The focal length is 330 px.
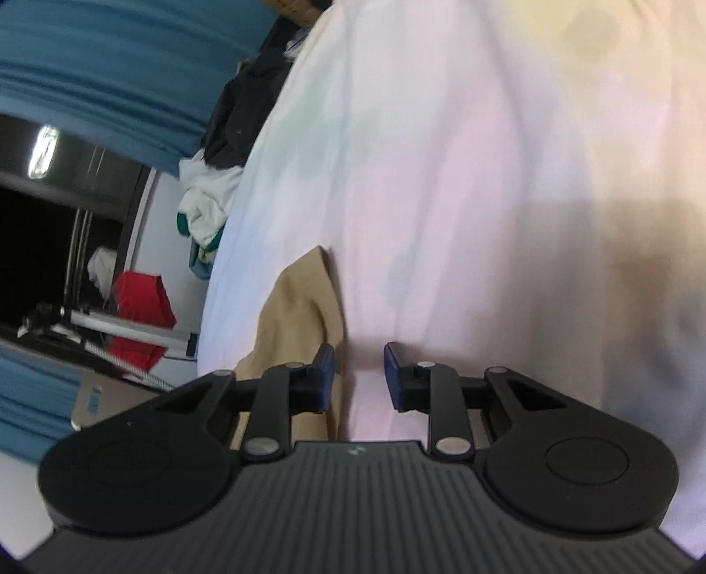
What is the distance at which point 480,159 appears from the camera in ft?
0.393

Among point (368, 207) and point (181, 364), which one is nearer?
point (368, 207)

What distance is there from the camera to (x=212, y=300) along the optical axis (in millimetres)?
326

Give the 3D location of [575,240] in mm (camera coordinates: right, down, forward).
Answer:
(68, -11, 86)

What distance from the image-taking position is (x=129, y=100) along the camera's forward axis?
3.074ft

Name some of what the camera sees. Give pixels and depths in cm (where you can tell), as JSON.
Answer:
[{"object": "shirt", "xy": [300, 309]}, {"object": "bed sheet", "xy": [463, 177], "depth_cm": 12.4}]

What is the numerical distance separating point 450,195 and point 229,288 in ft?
0.767

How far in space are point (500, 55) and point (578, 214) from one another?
90 millimetres

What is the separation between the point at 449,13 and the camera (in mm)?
151

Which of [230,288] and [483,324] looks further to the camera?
[230,288]

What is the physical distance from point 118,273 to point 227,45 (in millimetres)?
1140

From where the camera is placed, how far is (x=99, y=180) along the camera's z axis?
3.832 feet

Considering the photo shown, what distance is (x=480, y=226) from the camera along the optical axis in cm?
11.5

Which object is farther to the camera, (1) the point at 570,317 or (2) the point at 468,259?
(2) the point at 468,259

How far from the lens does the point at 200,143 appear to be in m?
1.159

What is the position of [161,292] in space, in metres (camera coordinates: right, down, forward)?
(-0.723, 0.057, 1.048)

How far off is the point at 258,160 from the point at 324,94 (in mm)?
113

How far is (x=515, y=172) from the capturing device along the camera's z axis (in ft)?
0.348
